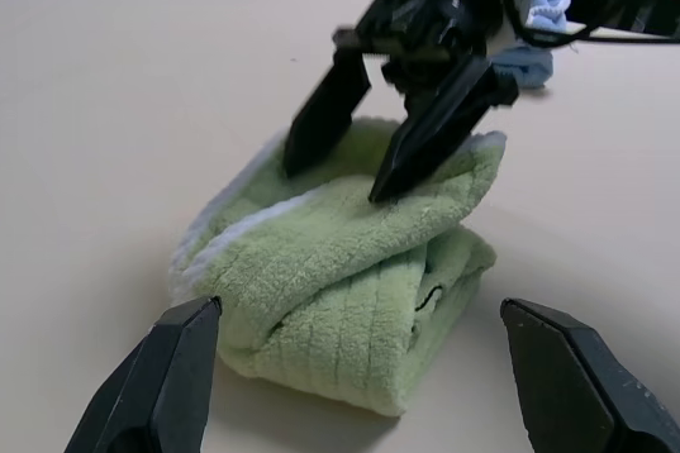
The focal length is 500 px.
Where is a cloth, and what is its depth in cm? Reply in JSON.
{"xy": [343, 290], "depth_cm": 20.6}
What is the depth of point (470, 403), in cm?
24.4
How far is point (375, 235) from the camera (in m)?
0.206
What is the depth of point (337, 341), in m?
0.198
